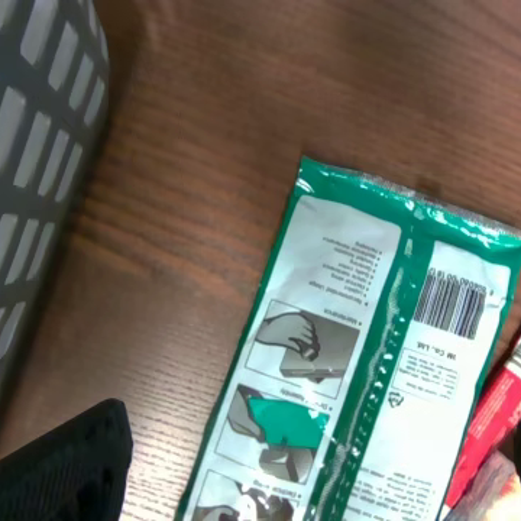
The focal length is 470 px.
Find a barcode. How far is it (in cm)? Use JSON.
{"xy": [450, 308], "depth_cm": 25.9}
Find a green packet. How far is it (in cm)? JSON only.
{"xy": [335, 433], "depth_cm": 24.8}
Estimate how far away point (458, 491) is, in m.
0.260
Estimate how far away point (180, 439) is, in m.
0.256
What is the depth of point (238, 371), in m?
0.247
